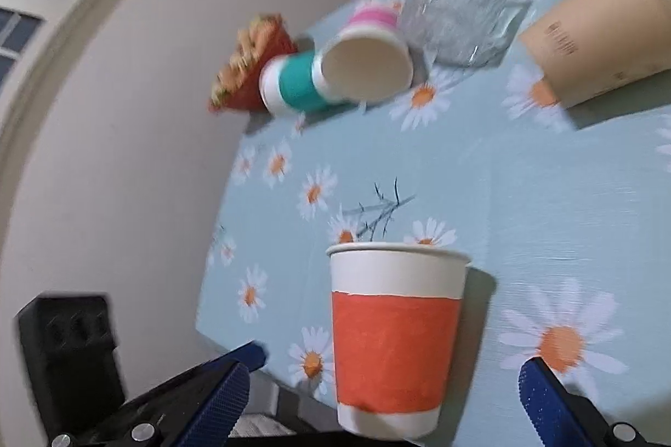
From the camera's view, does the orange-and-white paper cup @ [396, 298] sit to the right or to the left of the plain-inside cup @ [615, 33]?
Left.
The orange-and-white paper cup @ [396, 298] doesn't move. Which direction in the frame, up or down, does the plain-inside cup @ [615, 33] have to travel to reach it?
Down.
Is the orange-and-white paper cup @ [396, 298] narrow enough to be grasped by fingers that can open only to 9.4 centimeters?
Yes.
